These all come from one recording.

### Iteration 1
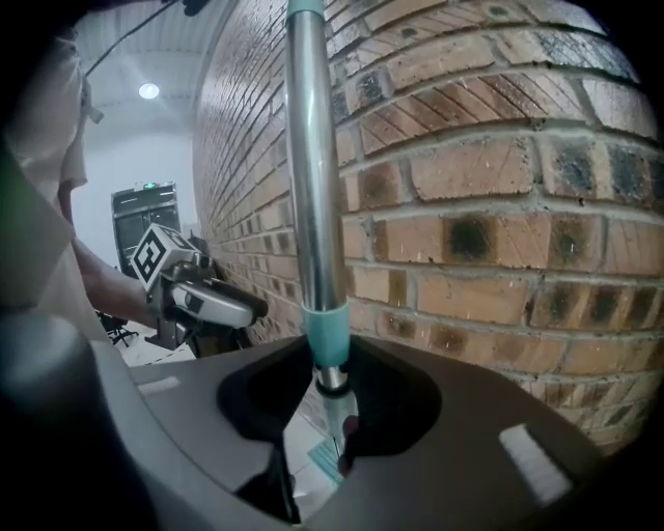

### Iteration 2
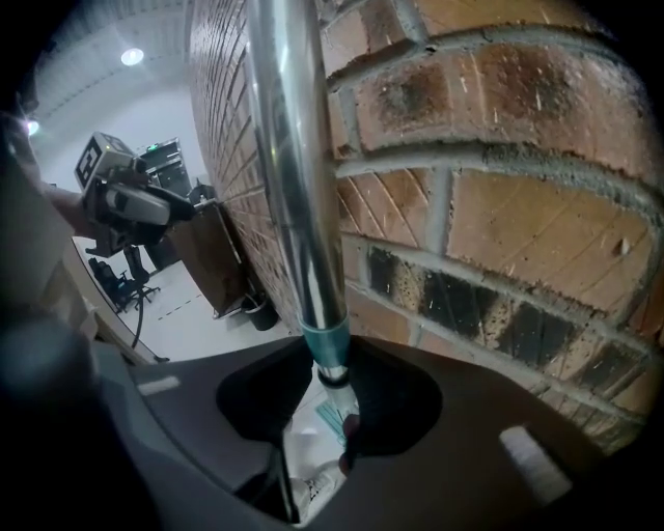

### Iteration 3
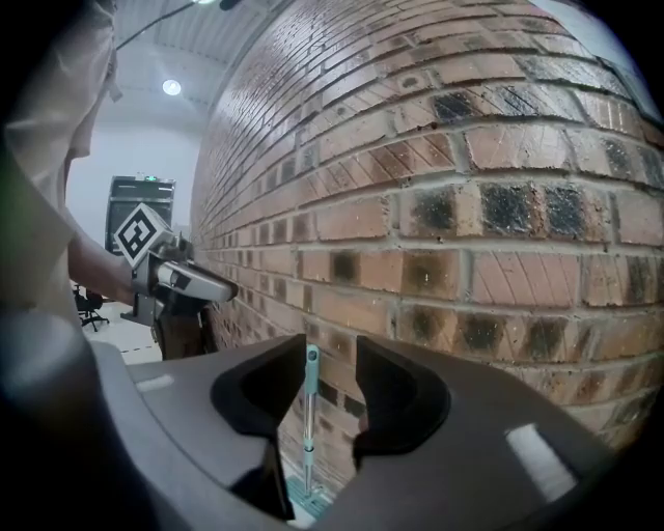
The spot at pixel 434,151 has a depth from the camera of 12.7 cm.
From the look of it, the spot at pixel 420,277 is 14.8 cm from the camera.
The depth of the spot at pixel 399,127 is 14.5 cm.
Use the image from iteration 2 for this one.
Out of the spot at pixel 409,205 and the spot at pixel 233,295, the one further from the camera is the spot at pixel 233,295.
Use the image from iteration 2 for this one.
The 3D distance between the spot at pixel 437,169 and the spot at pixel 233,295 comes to 150.9 cm.
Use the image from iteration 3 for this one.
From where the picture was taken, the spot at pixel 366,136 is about 17.3 cm away.
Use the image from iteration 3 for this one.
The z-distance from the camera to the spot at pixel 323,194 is 22.5 cm.
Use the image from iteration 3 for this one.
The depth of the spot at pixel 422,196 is 14.1 cm.
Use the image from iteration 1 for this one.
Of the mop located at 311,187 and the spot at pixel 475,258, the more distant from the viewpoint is the spot at pixel 475,258.
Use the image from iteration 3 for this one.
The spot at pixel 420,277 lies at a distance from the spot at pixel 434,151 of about 13.3 cm.
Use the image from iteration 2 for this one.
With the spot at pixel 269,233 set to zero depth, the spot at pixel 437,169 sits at -30.0 cm.
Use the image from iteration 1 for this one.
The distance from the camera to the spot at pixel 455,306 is 13.4 cm.
